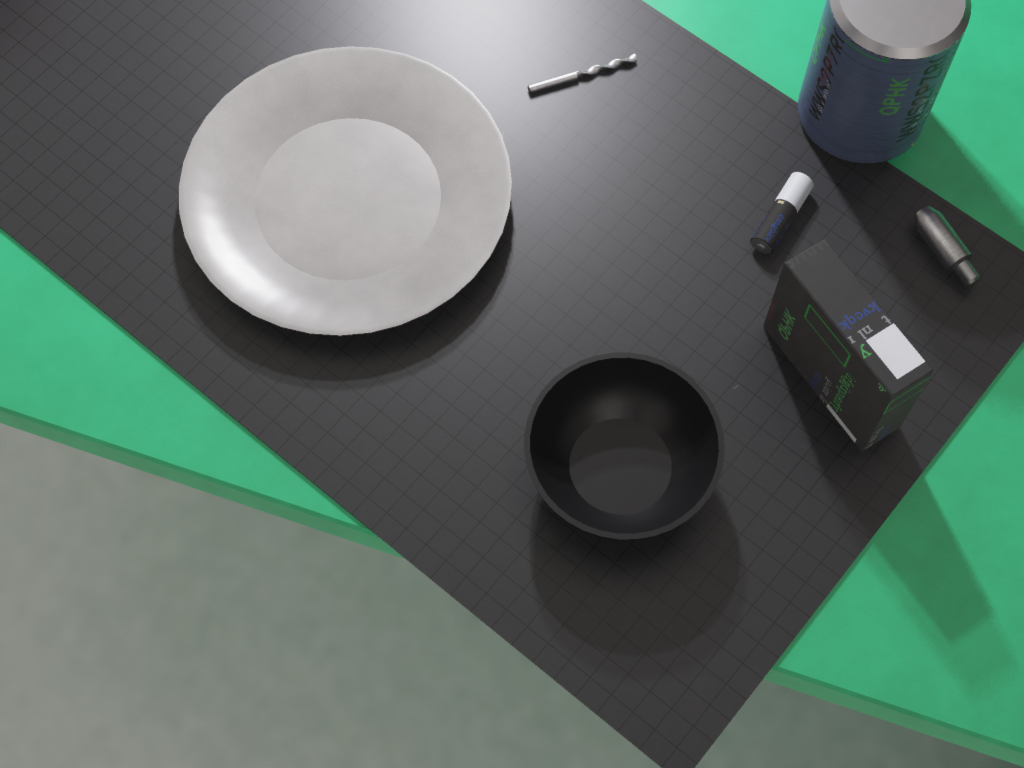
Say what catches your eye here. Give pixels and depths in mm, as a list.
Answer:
- can [878,74]: 814 mm

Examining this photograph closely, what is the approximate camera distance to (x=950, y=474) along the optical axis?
823mm

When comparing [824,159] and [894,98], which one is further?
[824,159]

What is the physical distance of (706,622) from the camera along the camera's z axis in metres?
0.790

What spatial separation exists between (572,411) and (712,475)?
8.5 centimetres

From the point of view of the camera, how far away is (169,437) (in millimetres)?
834

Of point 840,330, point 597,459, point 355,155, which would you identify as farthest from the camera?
point 355,155

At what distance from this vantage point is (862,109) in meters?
0.845

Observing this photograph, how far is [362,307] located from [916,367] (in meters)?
0.295

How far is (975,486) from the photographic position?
820 mm

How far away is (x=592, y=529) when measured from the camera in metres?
0.771

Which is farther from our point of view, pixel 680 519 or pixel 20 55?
pixel 20 55

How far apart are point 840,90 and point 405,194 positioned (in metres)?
0.248

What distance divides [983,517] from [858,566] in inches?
2.86

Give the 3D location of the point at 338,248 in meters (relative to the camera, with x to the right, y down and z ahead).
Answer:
(-0.097, -0.076, 0.872)

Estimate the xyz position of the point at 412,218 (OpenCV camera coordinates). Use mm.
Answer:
(-56, -94, 880)

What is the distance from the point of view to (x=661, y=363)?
31.78 inches

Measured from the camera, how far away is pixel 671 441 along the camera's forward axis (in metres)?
0.822
